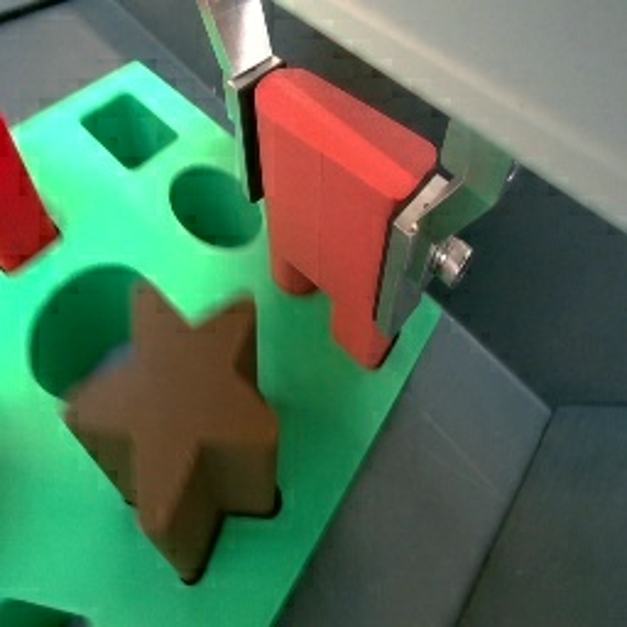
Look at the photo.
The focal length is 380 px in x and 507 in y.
**Question:** Let me know the depth of the surface at (280, 520).
**Answer:** About 13.8 cm from the camera.

**Question:** Is the surface at (314, 153) or is the surface at (96, 143) the farther one from the camera?
**Answer:** It's the surface at (96, 143).

**Question:** Distance of the surface at (280, 520) relative to the surface at (532, 302)?
**Answer:** They're about 16.9 cm apart.

**Question:** Verify: the surface at (30, 236) has smaller depth from the camera than the surface at (508, 199).
**Answer:** yes

**Question:** Range to the surface at (344, 334)?
**Answer:** Looks like 16.4 cm.

**Question:** How far into the scene is the surface at (532, 302), counting from the camera?
**Answer:** That's 21.5 cm.

